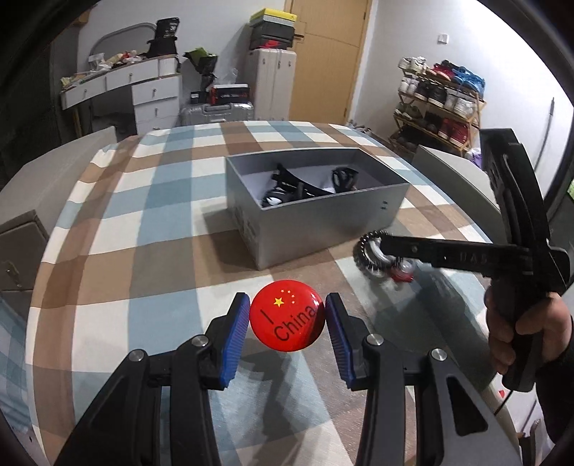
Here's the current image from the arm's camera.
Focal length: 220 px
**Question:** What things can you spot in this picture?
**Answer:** Grey box, round red object, striped table, gripper, shoe rack, drawers, a hand.

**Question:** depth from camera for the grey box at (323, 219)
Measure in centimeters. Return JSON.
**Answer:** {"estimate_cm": 18.0}

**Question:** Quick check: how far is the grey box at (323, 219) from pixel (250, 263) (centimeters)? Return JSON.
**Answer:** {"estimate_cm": 7.4}

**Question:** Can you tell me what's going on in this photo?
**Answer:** A gripper's two fingers hold a round red object above a striped table, with a grey box of black items behind it and a cluttered room in the background.

